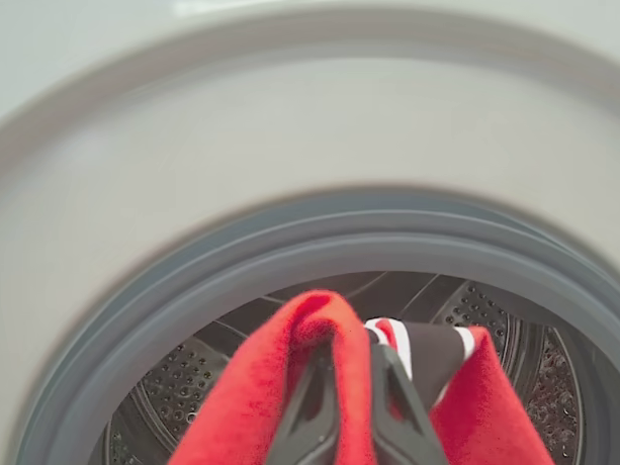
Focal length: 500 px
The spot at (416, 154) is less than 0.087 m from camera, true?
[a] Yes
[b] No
b
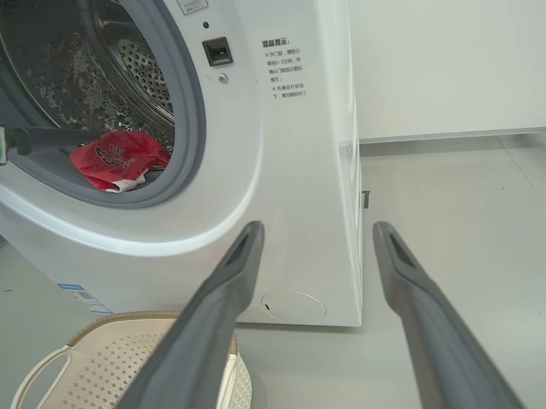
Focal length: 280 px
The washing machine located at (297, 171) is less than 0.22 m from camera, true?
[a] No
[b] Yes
a
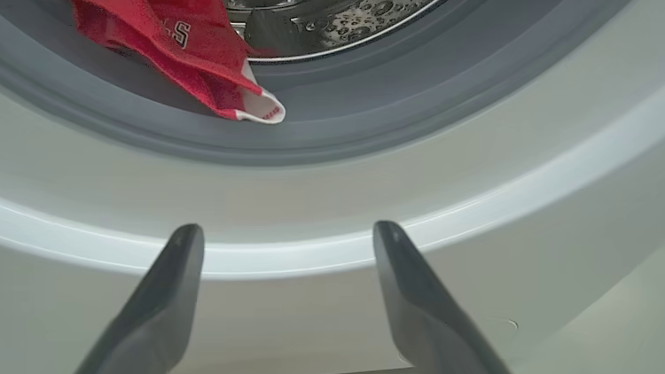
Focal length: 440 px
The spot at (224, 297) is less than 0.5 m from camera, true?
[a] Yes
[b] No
a
